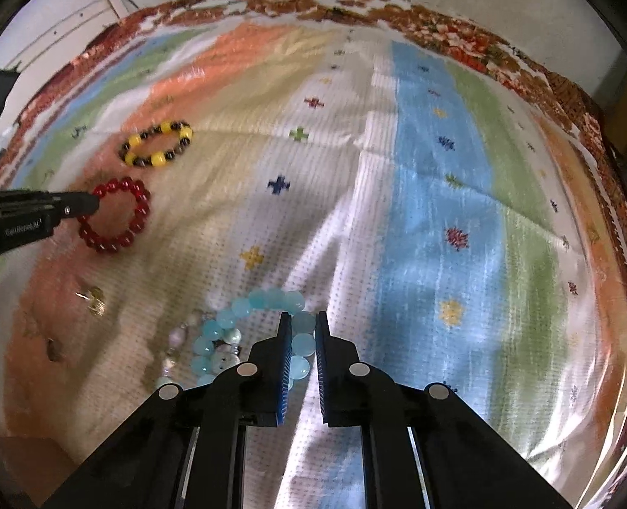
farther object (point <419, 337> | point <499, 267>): point <499, 267>
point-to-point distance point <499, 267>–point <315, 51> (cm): 37.9
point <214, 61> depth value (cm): 27.9
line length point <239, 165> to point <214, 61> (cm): 25.4
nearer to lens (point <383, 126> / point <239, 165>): point <239, 165>
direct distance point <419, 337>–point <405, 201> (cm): 10.0
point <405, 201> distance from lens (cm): 18.4
